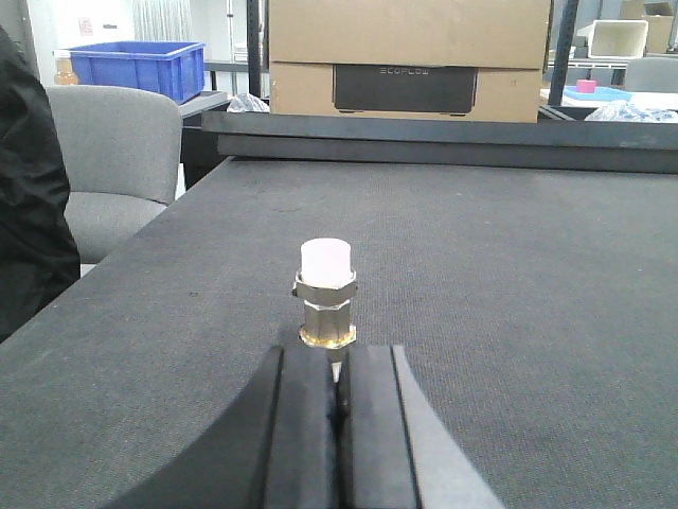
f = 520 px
- estimated depth of the spot at [23, 72]: 688 mm.
- nearer the camera, the spot at [675, 328] or the spot at [474, 25]: The spot at [675, 328].
- sensor-to-spot at [465, 79] distance: 903 mm.
